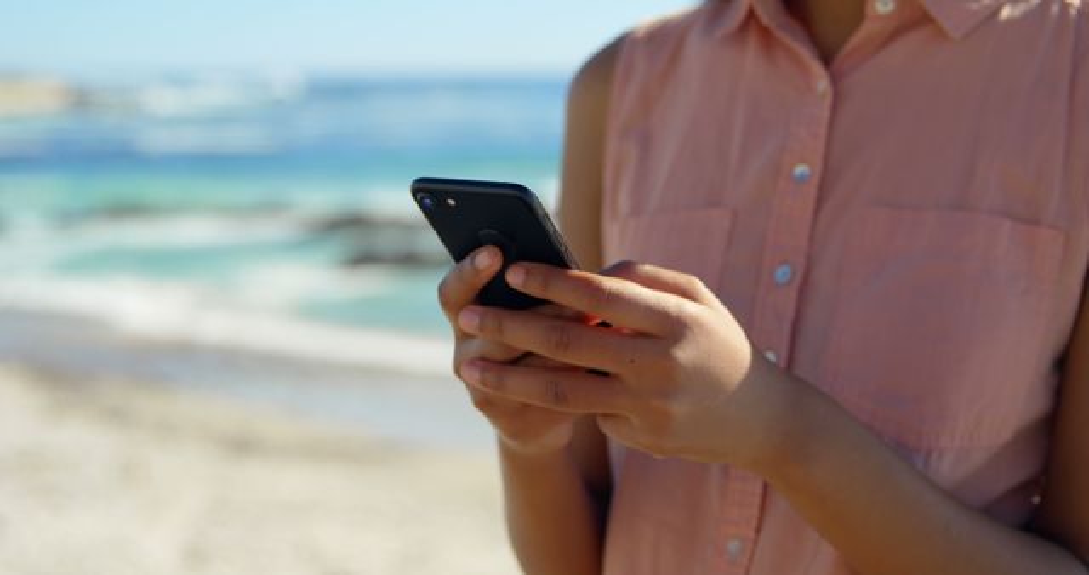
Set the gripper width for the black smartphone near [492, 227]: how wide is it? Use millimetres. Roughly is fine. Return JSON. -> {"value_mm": 66}
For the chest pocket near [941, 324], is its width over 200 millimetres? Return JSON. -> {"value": false}
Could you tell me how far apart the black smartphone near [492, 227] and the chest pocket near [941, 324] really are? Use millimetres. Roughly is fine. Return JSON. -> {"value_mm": 265}
